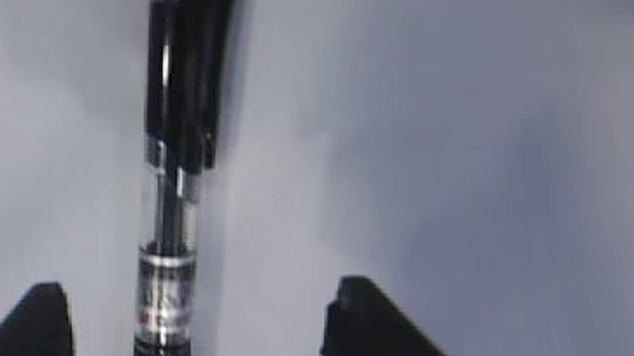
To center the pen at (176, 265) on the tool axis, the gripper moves 2 mm left and 22 mm down.
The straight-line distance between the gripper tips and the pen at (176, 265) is 48 mm.
